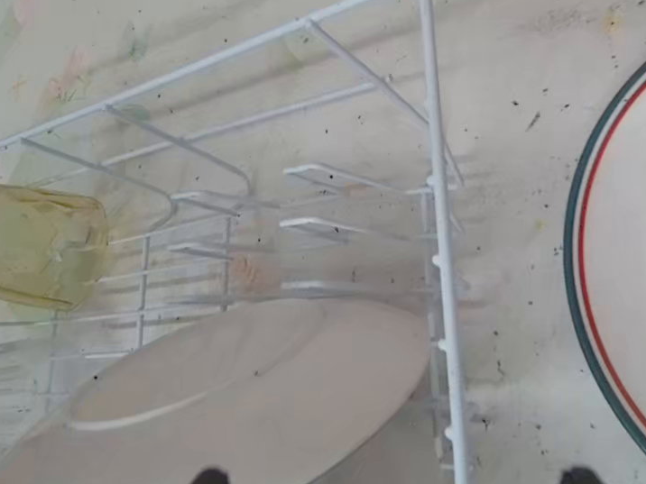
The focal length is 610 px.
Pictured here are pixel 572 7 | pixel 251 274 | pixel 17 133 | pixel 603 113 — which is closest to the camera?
pixel 603 113

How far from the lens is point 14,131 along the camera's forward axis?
646 mm

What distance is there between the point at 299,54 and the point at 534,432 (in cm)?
26.3

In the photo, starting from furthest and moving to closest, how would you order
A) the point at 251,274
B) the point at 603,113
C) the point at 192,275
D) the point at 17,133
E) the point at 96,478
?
the point at 17,133
the point at 192,275
the point at 251,274
the point at 603,113
the point at 96,478

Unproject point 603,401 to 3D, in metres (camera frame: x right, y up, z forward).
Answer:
(0.125, -0.065, 0.266)

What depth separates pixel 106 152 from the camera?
538 mm

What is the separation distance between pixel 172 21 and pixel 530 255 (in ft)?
1.173

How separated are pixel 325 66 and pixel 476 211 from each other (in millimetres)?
146

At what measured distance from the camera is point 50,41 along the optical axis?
0.627m

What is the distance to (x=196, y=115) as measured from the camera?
47.0cm

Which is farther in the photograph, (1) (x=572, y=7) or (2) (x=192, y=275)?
(2) (x=192, y=275)

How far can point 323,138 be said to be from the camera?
0.386 metres

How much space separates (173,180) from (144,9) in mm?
162

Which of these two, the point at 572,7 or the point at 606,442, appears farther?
the point at 572,7

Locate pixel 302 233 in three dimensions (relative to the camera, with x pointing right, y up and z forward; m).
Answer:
(-0.010, 0.007, 0.389)

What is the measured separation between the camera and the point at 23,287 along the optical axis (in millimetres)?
449

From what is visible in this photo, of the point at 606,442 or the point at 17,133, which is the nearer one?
the point at 606,442

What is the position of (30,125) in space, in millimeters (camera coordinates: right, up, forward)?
(-284, 112, 628)

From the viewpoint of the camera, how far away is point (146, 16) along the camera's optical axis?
0.528 meters

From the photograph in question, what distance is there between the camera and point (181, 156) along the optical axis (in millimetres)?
474

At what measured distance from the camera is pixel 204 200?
17.80 inches

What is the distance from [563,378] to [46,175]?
1.638 ft

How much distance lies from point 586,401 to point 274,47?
0.291 meters
